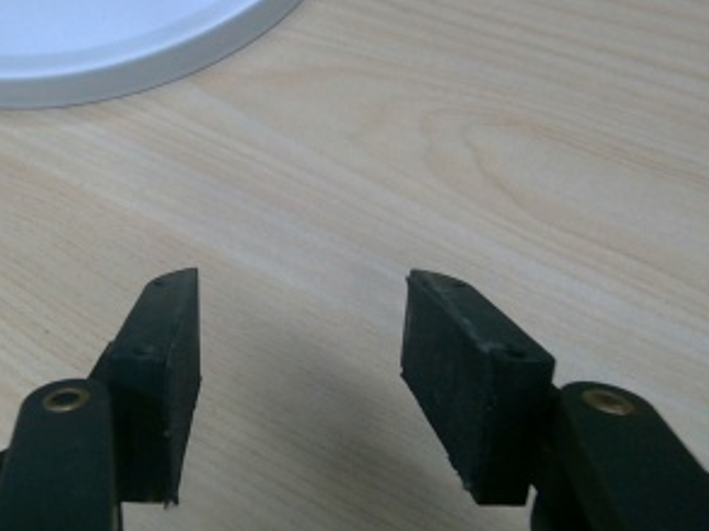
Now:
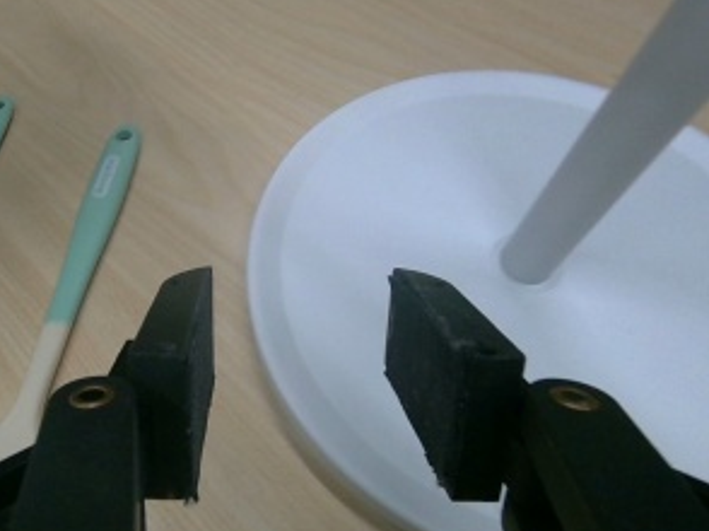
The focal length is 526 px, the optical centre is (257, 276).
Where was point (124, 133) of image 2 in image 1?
out of view
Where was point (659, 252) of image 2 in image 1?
out of view
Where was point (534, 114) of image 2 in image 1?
out of view
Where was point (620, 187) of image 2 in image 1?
out of view
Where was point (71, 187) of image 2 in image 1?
out of view
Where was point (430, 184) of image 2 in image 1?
out of view
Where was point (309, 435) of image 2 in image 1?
out of view
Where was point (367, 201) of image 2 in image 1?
out of view
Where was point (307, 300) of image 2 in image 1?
out of view
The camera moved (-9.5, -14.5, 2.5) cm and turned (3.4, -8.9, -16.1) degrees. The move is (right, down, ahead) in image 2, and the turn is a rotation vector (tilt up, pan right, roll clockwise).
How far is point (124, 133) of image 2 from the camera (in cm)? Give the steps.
Match in image 1: out of view, so can't triangulate
Depth by eye ≈ 24.9 cm
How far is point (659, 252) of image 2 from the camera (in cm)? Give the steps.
Match in image 1: out of view, so can't triangulate
Depth by eye ≈ 19.3 cm
